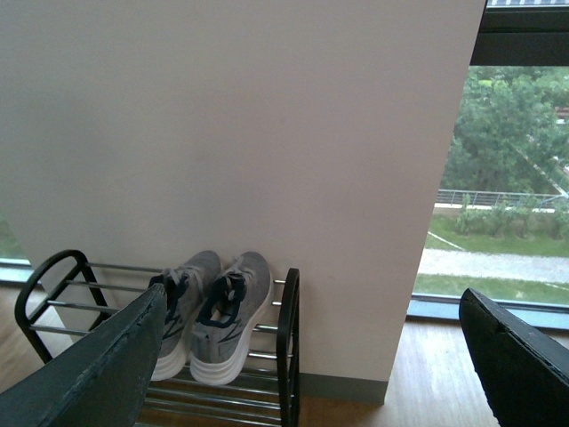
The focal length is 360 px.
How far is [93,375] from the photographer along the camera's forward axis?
0.07m

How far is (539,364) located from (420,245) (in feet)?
1.95

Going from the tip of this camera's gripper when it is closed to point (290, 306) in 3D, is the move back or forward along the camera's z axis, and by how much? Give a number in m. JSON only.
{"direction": "forward", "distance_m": 0.491}

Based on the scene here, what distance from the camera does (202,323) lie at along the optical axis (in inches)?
21.59

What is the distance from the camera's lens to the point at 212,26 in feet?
1.65

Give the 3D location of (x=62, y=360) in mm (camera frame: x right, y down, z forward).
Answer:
(-44, 28, 69)

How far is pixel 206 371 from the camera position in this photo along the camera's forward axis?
1.787 ft

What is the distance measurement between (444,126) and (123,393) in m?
0.56

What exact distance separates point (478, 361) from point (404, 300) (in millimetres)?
661

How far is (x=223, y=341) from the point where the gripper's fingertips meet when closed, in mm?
485

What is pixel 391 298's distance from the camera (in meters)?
0.71

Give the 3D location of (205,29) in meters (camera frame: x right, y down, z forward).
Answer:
(-0.113, -0.270, 0.505)

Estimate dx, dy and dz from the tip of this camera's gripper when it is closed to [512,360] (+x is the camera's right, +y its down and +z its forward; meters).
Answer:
(0.043, 0.009, -0.022)

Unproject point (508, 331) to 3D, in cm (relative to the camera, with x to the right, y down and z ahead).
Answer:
(5.1, 2.6, 8.0)

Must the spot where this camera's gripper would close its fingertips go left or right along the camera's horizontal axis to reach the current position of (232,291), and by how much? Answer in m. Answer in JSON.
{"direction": "left", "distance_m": 0.094}

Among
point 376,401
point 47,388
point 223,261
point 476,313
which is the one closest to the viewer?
point 47,388

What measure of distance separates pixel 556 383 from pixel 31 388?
0.10 metres

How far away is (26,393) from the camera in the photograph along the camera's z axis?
2.40 inches

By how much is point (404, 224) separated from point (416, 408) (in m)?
0.56

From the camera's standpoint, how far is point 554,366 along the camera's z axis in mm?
69

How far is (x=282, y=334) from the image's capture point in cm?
55.4

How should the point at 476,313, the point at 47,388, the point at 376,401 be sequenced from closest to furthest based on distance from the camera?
the point at 47,388 → the point at 476,313 → the point at 376,401

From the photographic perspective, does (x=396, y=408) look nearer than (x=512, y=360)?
No

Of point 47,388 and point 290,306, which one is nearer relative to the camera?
point 47,388

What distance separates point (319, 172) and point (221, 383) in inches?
14.70

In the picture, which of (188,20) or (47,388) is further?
(188,20)

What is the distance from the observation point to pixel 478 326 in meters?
0.09
